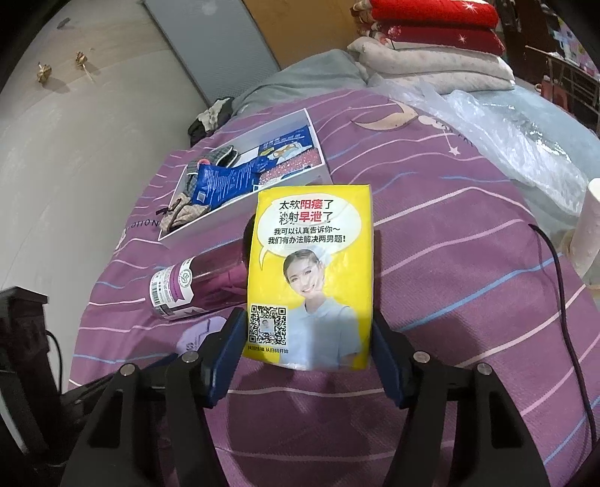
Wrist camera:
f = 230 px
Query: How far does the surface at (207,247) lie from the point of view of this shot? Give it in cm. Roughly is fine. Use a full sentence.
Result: Along the camera's viewing axis, the surface at (207,247) is 25 centimetres out.
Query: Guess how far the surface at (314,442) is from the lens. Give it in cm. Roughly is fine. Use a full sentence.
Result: The range from the camera to the surface at (314,442) is 10 centimetres.
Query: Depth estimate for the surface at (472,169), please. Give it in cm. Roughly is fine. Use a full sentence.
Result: Measured from the camera, the surface at (472,169) is 20 centimetres away.
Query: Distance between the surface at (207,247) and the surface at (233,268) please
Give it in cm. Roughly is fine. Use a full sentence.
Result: The distance of the surface at (207,247) from the surface at (233,268) is about 10 centimetres.
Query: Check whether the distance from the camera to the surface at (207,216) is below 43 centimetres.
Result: yes
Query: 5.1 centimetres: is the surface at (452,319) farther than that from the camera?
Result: yes
